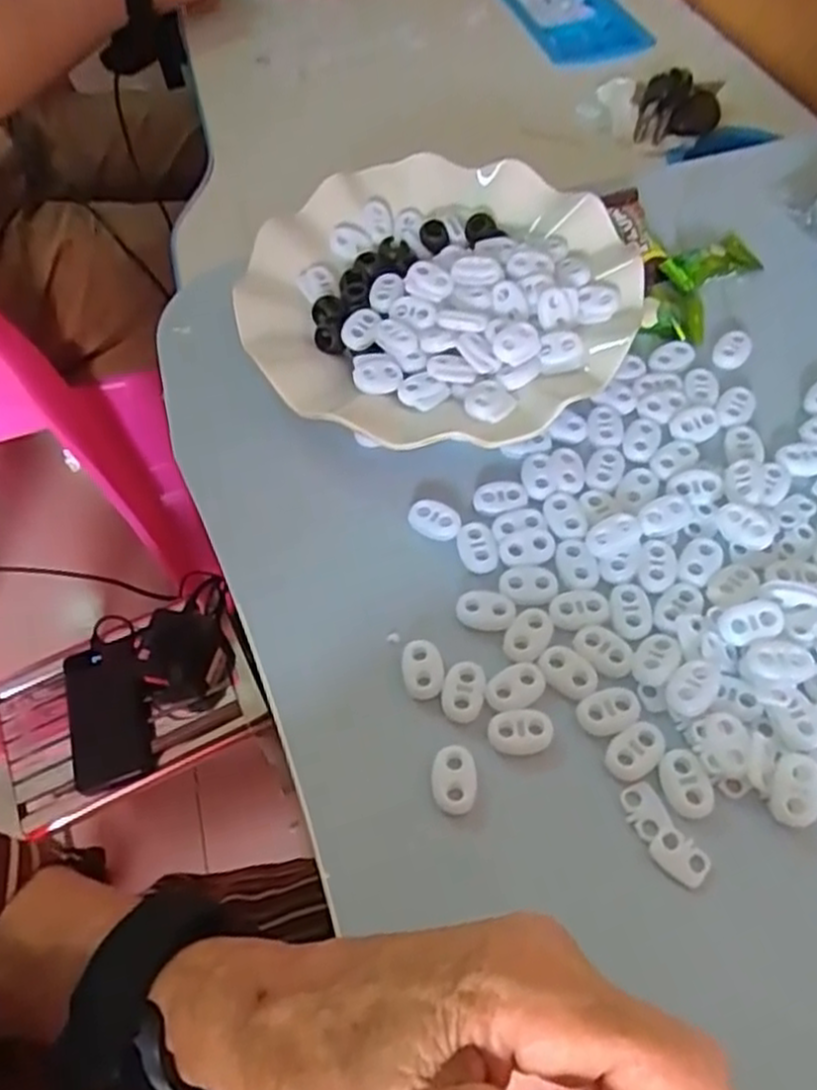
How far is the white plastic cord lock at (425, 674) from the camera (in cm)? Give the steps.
Edge pixels: (422, 639), (422, 701)
Actual size ≈ 2.2 cm
Apparent size = 701 − 639 = 62 px
Focal length ≈ 780 px
Depth = focal length × actual size / apparent size = 780 × 2.2 / 62 = 27.7 cm
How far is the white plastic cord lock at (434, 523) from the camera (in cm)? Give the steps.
Edge pixels: (407, 519), (461, 519)
Actual size ≈ 2.1 cm
Apparent size = 461 − 407 = 54 px
Depth = focal length × actual size / apparent size = 780 × 2.1 / 54 = 30.3 cm
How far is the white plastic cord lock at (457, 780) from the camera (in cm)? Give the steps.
Edge pixels: (454, 745), (454, 816)
Actual size ≈ 2.4 cm
Apparent size = 816 − 745 = 71 px
Depth = focal length × actual size / apparent size = 780 × 2.4 / 71 = 26.4 cm
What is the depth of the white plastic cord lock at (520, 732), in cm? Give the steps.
Edge pixels: (487, 732), (553, 732)
Actual size ≈ 2.3 cm
Apparent size = 553 − 487 = 66 px
Depth = focal length × actual size / apparent size = 780 × 2.3 / 66 = 27.2 cm
